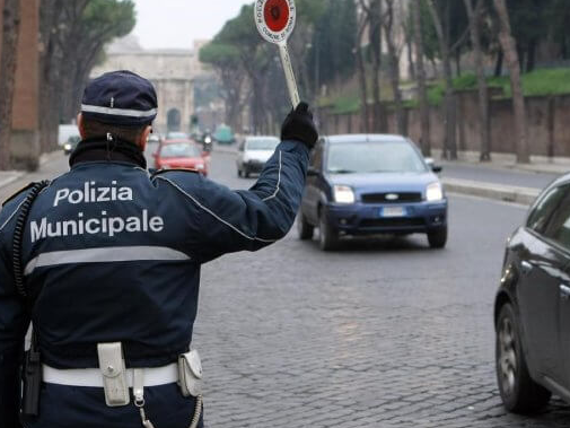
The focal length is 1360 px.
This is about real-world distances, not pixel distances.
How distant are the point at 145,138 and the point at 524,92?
6433 cm

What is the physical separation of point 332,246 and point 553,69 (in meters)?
57.2

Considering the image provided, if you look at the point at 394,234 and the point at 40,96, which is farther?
the point at 40,96

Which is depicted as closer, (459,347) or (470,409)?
(470,409)

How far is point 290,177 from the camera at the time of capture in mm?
3684

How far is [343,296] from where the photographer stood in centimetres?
1335

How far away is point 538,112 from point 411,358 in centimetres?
5191

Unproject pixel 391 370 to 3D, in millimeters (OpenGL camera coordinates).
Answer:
(708, -1047, -9054)

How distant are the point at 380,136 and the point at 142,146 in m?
16.4

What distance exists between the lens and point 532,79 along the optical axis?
71827 millimetres

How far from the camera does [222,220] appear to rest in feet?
11.2

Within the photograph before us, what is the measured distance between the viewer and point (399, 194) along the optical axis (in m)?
18.3

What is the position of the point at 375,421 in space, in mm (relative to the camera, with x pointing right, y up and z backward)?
(495, -1139, -7440)

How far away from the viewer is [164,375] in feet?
11.0

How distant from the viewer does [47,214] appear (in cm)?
338

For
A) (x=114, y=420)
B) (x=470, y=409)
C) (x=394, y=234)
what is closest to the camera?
(x=114, y=420)

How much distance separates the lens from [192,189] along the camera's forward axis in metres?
3.41

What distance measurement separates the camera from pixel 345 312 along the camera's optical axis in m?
12.1

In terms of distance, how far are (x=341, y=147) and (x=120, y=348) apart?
16306 mm

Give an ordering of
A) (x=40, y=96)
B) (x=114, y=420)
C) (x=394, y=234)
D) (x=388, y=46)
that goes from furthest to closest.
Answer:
(x=388, y=46)
(x=40, y=96)
(x=394, y=234)
(x=114, y=420)

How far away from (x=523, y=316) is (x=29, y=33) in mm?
44069

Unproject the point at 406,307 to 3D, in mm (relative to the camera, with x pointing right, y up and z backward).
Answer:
(1112, -855, -12377)
